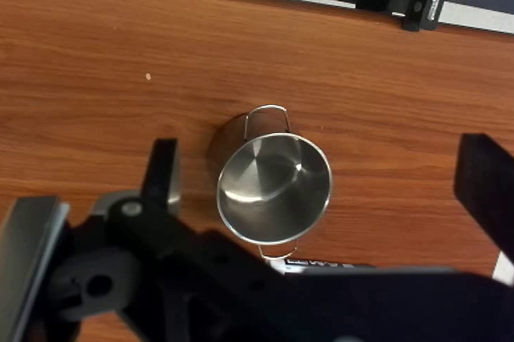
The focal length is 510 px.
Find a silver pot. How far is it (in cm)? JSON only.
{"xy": [273, 189], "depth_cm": 48.5}
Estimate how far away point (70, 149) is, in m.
0.446
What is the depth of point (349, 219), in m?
0.511
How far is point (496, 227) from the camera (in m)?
0.137
